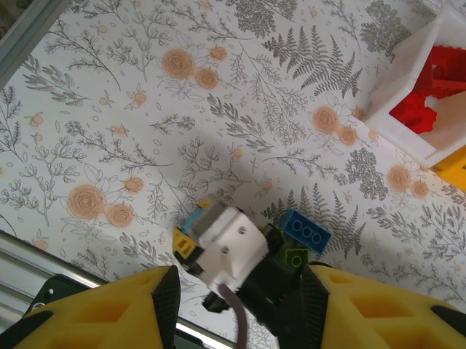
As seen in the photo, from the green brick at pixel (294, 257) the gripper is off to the left.
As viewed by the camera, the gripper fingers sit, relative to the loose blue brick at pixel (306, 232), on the left.
